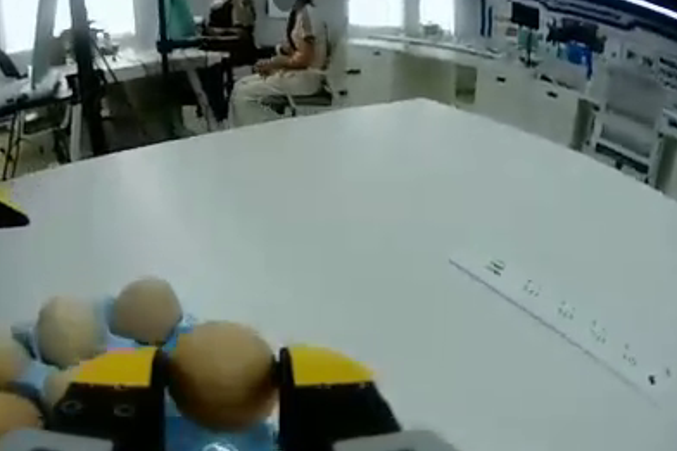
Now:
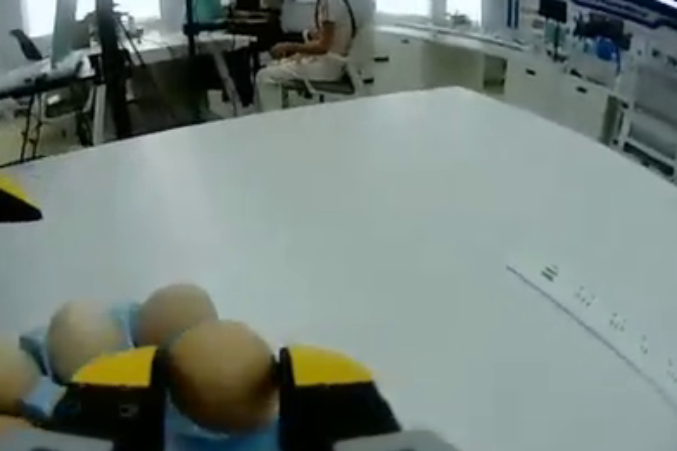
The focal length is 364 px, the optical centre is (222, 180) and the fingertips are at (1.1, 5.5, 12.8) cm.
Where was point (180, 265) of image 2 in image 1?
[154, 266]
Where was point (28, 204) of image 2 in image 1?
[18, 212]
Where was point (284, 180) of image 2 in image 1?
[252, 191]
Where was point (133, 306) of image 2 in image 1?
[109, 299]
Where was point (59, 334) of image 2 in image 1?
[47, 326]
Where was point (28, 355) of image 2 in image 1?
[20, 344]
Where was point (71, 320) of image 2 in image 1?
[58, 314]
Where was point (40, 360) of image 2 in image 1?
[30, 348]
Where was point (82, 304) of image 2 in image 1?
[67, 300]
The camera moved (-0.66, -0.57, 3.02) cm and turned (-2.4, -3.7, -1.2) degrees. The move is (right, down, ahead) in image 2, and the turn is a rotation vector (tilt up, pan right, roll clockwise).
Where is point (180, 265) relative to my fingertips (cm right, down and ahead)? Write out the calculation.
In image 1: (154, 266)
Lens distortion: too large to triangulate
Estimated depth ≈ 26.5 cm
Right of the camera = (x - centre x) * depth / focal length = (180 - 222) * 26.5 / 364 = -3.1 cm
Down from the camera = (y - centre y) * depth / focal length = (265 - 180) * 26.5 / 364 = 6.2 cm
Offset = (right, down, depth) - fingertips = (-3.1, 6.2, 26.5) - (1.1, 5.5, 12.8) = (-4.2, 0.7, 13.7) cm
Between the fingers? no
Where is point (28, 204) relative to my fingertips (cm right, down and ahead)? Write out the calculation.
In image 1: (18, 212)
Lens distortion: too large to triangulate
Estimated depth ≈ 18.5 cm
Right of the camera ≈ -11.0 cm
Down from the camera ≈ 1.4 cm
Offset = (right, down, depth) - fingertips = (-11.0, 1.4, 18.5) - (1.1, 5.5, 12.8) = (-12.1, -4.1, 5.7) cm
Between the fingers? no
